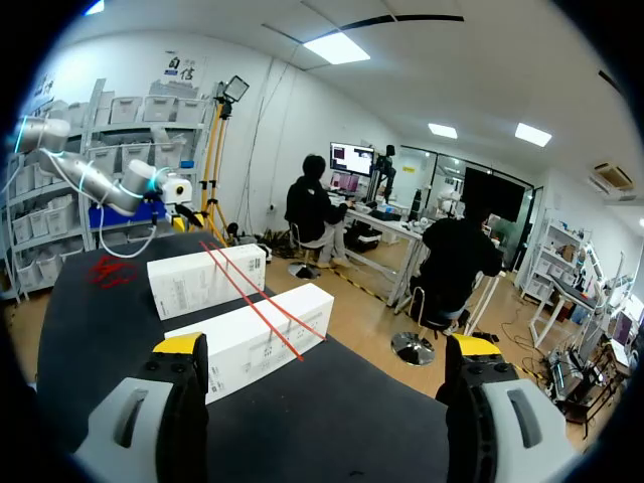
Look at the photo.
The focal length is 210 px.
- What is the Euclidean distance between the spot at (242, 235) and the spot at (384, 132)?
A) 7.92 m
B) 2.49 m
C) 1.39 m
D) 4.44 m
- D) 4.44 m
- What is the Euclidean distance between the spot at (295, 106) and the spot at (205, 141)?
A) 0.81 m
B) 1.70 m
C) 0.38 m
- B) 1.70 m
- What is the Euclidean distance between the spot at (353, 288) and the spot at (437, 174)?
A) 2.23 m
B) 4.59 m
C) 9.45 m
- B) 4.59 m
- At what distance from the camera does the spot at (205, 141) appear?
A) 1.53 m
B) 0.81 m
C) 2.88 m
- A) 1.53 m
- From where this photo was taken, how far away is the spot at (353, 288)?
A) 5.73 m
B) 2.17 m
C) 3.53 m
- B) 2.17 m
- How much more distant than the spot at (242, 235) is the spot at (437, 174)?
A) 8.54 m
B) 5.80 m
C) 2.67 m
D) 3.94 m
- C) 2.67 m
